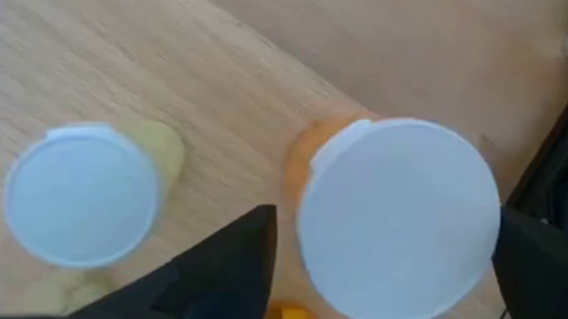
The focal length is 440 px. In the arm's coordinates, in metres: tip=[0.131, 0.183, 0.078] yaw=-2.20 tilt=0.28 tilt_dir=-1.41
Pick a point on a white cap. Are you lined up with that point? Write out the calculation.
White cap: pixel (400, 206)
Where the gripper would land: (391, 219)
Gap right in the picture ~ -0.003 m
Gap up in the picture ~ 0.009 m
Picture right, in the arm's axes = (cos(yaw), sin(yaw)) = (cos(-2.20), sin(-2.20)) = (-0.589, -0.808)
Picture up, in the arm's axes = (-sin(yaw), cos(yaw)) = (0.808, -0.589)
Move = gap right * picture right + gap up * picture up = -0.003 * (-0.589, -0.808) + 0.009 * (0.808, -0.589) = (0.009, -0.003) m
Target = tip + move = (0.131, 0.183) + (0.009, -0.003) = (0.140, 0.180) m
Distance to move = sqrt(0.009**2 + (-0.003)**2) = 0.009 m
Lined up (within 0.02 m)? 0.009 < 0.02, so yes
